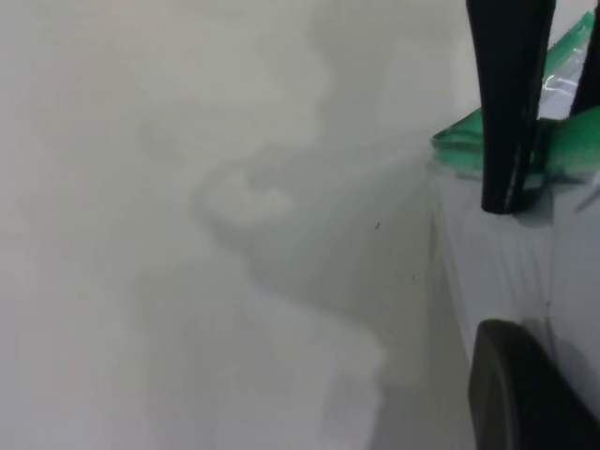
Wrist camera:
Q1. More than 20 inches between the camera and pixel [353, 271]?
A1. No.

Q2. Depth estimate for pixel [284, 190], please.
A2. 293 millimetres.

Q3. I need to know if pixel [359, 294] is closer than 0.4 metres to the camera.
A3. Yes.

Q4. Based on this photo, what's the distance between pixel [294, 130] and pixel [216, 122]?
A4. 44 millimetres.

